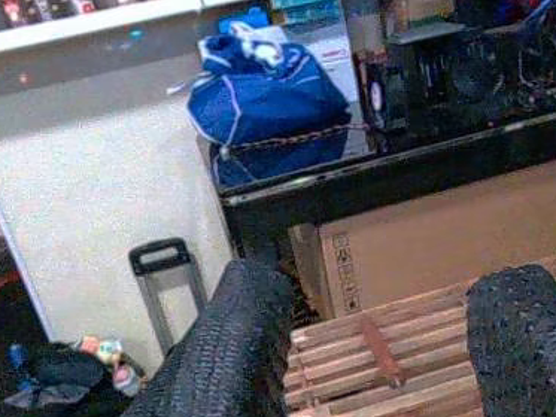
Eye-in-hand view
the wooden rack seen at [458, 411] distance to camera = 0.894 m
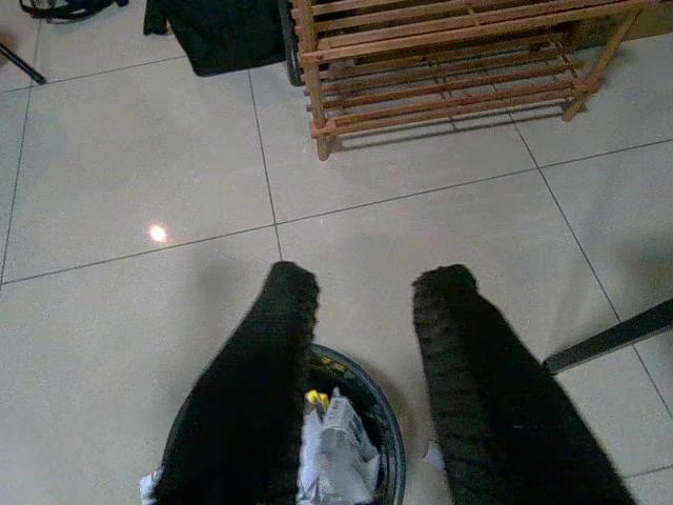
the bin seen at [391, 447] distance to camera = 0.451 m
